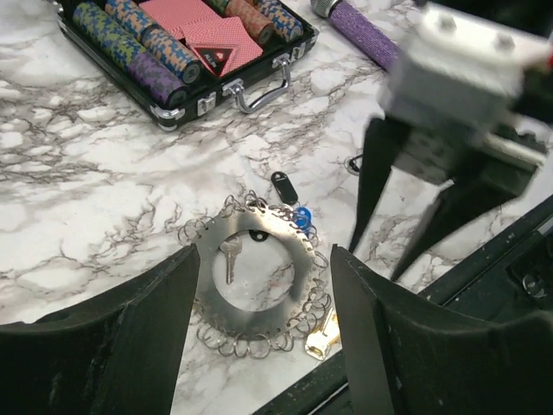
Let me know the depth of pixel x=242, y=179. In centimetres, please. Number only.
40.7

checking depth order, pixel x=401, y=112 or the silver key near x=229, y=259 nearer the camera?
pixel x=401, y=112

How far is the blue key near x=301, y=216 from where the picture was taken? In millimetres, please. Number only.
398

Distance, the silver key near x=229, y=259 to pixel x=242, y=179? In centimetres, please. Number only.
10.3

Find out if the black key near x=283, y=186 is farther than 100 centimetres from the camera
No.

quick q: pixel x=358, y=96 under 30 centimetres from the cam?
No.

